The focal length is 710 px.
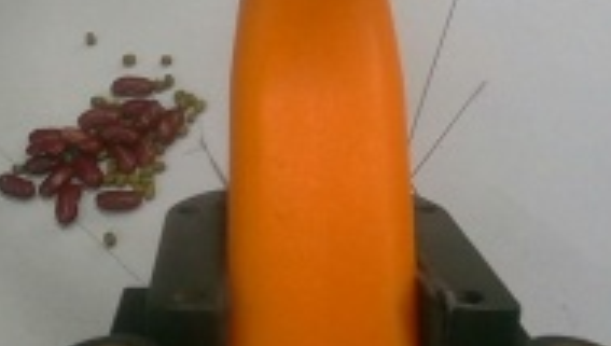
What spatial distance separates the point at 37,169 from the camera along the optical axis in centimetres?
24.9

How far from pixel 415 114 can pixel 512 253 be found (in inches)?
2.52

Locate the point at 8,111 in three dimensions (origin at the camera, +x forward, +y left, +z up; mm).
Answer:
(266, 116, 24)

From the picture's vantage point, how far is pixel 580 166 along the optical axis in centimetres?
26.6

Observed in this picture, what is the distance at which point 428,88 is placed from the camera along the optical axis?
0.282 m

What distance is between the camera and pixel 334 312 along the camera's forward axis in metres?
0.081

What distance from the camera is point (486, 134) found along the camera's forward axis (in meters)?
0.272

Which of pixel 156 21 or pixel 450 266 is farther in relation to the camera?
pixel 156 21

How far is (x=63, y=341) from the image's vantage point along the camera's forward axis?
21.9cm

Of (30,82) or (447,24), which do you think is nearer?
(30,82)

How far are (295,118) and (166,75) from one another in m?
0.195

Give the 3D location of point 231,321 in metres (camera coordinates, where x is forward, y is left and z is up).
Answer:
(0.082, 0.009, -0.018)

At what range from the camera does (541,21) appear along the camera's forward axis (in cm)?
30.3

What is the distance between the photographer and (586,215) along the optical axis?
255 mm

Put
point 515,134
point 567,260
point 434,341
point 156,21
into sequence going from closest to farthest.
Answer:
point 434,341 → point 567,260 → point 515,134 → point 156,21

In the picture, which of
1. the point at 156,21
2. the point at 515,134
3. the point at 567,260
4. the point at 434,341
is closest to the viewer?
the point at 434,341

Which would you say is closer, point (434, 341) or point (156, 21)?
point (434, 341)

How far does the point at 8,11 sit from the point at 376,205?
10.18 inches

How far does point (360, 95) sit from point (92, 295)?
16.5 centimetres

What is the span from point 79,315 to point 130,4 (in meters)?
0.140

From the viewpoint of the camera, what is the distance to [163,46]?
287 mm

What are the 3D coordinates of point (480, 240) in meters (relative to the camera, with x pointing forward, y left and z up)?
(0.248, -0.059, -0.024)

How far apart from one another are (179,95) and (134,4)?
0.056 metres
